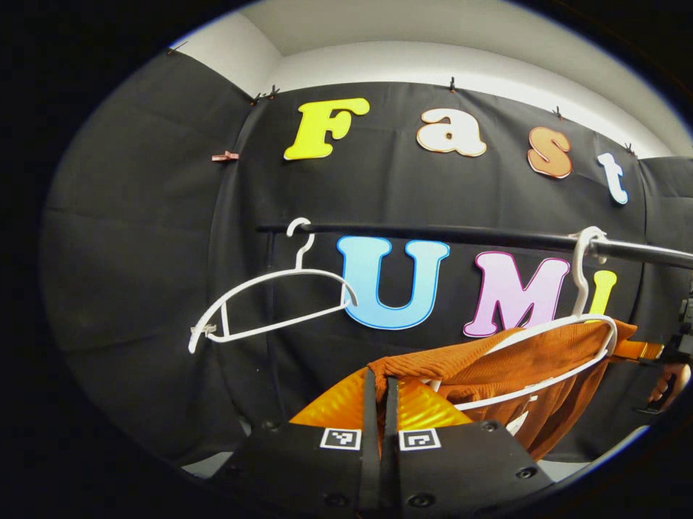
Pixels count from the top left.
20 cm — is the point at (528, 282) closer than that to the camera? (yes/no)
no
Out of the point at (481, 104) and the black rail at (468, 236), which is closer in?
black rail at (468, 236)
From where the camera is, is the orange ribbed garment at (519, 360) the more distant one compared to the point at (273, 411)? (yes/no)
no
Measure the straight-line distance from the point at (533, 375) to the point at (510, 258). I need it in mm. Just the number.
531
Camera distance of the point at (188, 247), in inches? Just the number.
27.1
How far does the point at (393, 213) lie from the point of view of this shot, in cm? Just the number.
67.0
